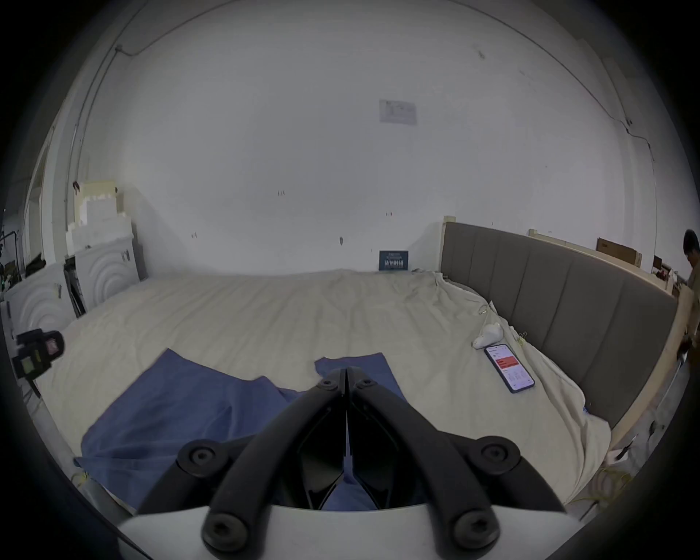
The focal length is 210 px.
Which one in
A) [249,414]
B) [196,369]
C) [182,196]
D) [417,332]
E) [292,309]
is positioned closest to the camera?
[249,414]

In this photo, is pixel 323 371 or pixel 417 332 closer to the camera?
pixel 323 371

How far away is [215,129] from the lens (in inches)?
34.71

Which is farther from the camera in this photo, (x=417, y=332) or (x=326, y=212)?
(x=326, y=212)

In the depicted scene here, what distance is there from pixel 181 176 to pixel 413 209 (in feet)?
4.973

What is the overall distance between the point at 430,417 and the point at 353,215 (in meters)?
1.019

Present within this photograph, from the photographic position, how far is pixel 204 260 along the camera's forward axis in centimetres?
114.7

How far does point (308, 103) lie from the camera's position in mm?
883

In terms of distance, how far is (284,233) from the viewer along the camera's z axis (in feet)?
3.694

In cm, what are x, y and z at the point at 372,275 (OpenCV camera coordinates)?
(11.4, -2.6, 108.0)

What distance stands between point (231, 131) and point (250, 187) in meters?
0.407

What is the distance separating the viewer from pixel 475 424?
0.905 ft

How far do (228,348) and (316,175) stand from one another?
0.948 meters

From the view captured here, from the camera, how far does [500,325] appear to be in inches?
19.35

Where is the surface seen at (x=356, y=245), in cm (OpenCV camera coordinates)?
(3.4, -19.9, 116.7)

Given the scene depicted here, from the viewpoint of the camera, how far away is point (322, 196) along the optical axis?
1072 mm

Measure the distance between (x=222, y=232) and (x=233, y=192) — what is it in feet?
0.829

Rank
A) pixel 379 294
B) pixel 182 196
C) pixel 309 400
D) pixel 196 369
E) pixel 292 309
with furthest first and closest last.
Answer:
pixel 182 196 > pixel 379 294 > pixel 292 309 > pixel 196 369 > pixel 309 400

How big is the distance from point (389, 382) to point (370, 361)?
77 mm

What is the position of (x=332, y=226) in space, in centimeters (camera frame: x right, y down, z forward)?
(-9.8, -30.0, 112.8)

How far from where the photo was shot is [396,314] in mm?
671

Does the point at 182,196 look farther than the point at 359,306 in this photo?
Yes

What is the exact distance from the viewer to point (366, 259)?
46.97 inches
